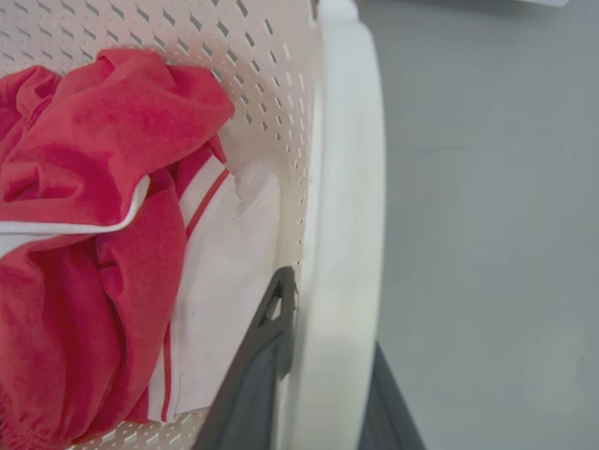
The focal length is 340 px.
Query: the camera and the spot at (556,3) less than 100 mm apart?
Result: no
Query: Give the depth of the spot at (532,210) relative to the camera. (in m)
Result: 0.195 m
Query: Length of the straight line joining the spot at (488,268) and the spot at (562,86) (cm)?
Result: 12.2 cm
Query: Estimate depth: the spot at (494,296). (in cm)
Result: 19.4 cm
